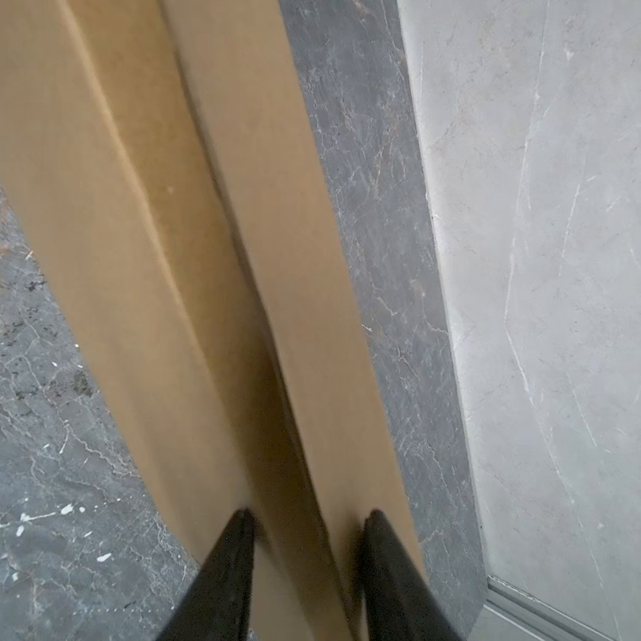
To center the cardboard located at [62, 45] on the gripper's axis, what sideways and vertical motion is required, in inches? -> To center the cardboard located at [62, 45] on the tool axis, the gripper moves 1.8 in left and 4.0 in up.
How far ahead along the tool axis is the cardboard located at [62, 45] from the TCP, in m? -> 0.015 m in the pointing direction.
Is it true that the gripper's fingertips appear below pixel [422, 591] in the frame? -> No.
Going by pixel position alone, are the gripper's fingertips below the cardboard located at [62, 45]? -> Yes.
